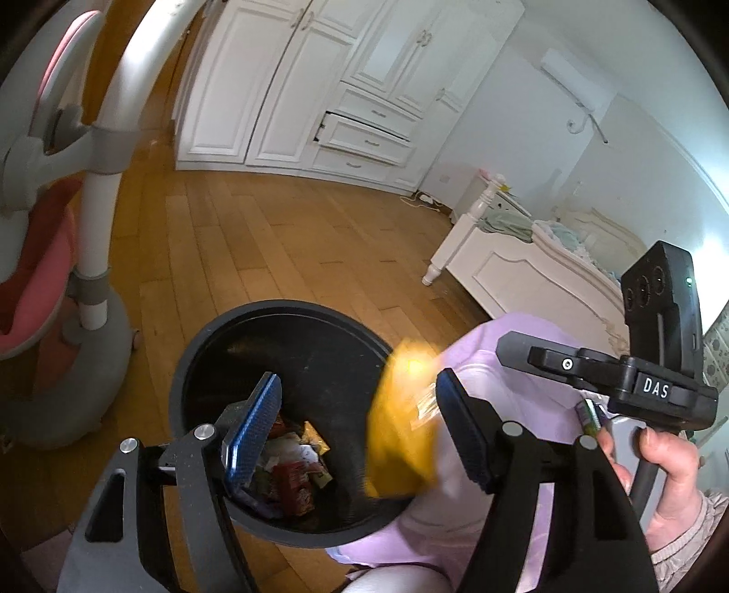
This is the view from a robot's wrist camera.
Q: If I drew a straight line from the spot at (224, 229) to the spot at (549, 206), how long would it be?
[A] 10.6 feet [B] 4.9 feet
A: A
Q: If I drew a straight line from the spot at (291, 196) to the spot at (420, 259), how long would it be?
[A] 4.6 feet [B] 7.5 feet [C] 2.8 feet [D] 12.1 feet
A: C
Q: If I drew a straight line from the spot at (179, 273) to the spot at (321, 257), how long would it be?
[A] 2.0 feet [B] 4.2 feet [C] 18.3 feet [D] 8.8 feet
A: A
